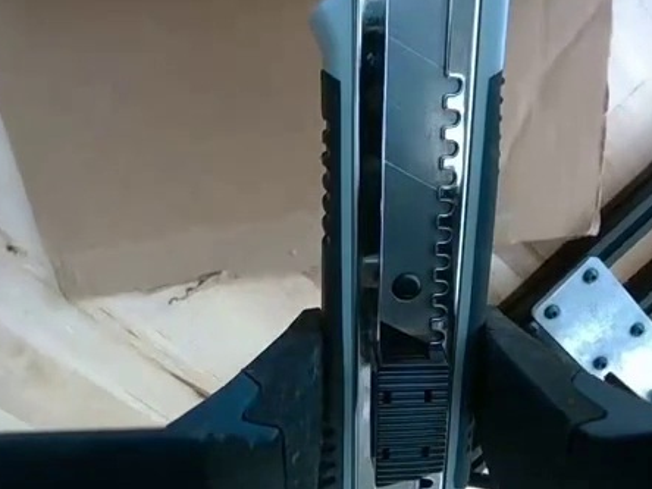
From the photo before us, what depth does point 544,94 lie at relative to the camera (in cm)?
25.0

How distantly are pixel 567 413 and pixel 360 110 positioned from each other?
0.186 ft

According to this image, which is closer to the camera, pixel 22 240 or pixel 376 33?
pixel 376 33

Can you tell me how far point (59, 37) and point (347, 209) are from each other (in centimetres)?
20.8

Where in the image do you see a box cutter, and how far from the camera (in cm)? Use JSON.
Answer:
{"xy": [407, 178], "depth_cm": 8.4}

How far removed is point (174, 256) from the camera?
0.861ft

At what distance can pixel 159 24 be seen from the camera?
0.745 feet

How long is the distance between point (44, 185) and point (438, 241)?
228 millimetres

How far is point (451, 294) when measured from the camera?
0.290ft

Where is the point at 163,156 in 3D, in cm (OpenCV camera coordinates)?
(-8.2, -4.4, 24.6)

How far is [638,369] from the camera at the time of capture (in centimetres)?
27.7

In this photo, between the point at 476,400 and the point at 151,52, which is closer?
the point at 476,400

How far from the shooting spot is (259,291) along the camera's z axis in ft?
0.898

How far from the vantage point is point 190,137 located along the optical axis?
24.4 centimetres

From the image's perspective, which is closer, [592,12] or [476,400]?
[476,400]

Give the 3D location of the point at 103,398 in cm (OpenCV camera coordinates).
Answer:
(-13.1, 9.1, 28.6)

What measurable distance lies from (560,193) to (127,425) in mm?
294

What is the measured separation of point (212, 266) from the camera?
26.6 cm
